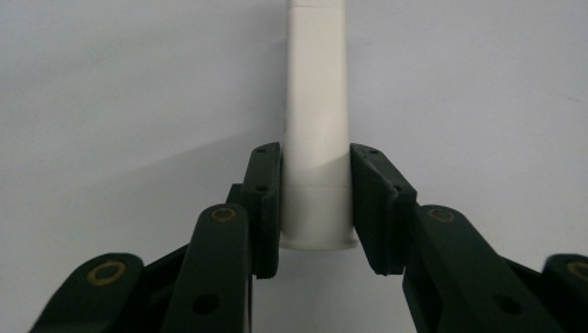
The camera sees the white cylindrical stick at <315, 83> at a depth of 100 millimeters.
The direct distance between the white cylindrical stick at <315, 83> and pixel <125, 172> works out to 80 millimeters.
The distance between the lens and pixel <541, 176> is 145 millimeters.
The picture puts pixel <469, 261> at a depth of 58 millimeters.
